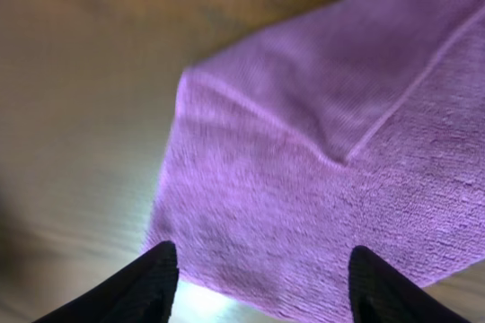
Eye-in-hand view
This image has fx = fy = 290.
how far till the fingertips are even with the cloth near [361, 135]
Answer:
4.7 in
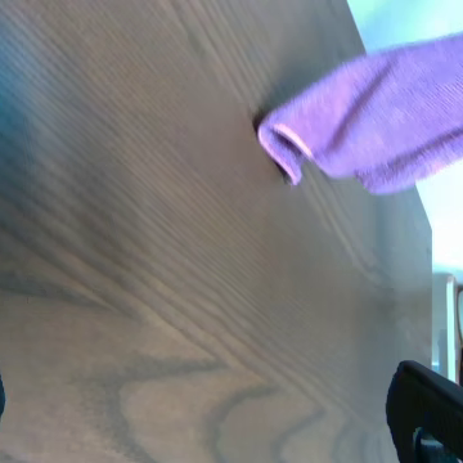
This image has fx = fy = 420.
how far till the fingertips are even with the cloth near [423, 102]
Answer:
8.9 in
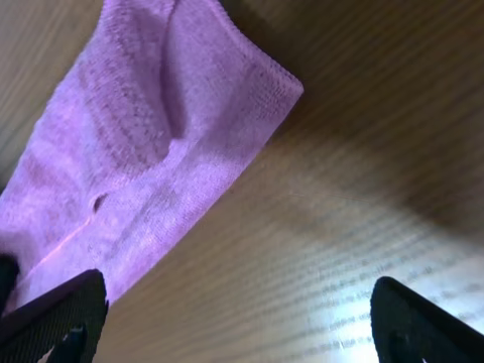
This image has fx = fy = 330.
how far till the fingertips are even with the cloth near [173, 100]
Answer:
3.3 in
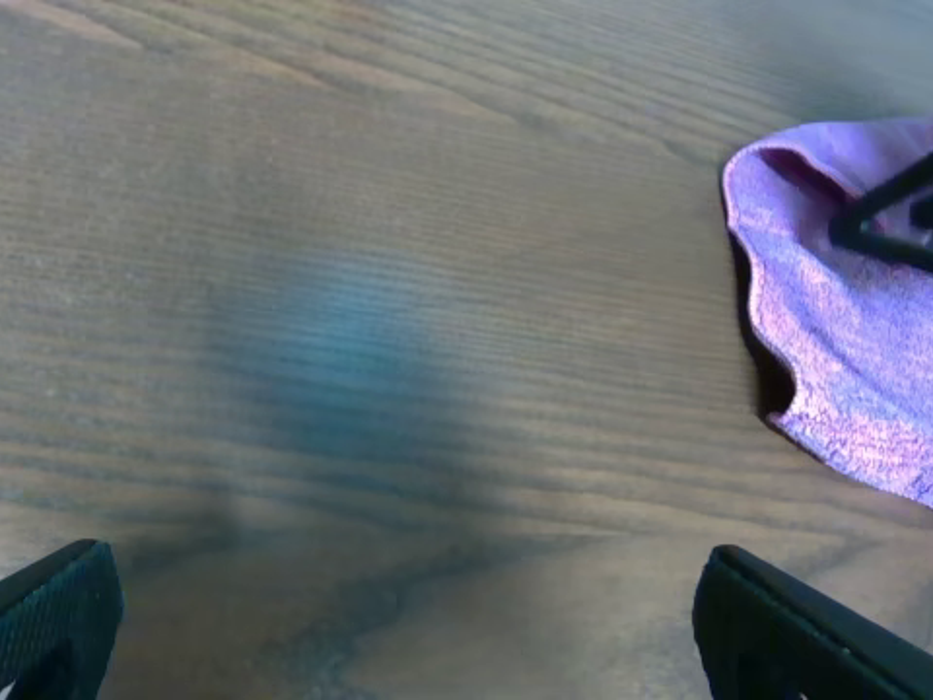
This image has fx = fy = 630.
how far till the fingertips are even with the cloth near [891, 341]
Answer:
7.3 in
